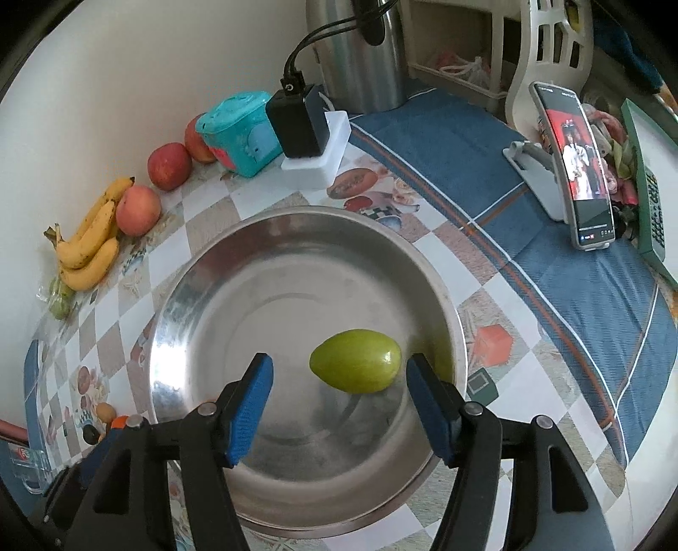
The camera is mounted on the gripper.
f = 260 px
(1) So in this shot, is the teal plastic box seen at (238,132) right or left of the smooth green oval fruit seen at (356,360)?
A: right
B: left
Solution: B: left
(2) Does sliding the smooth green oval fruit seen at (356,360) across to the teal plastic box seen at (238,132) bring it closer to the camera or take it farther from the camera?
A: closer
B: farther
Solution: B: farther
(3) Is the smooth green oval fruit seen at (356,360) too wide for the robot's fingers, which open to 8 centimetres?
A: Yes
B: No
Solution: B: No
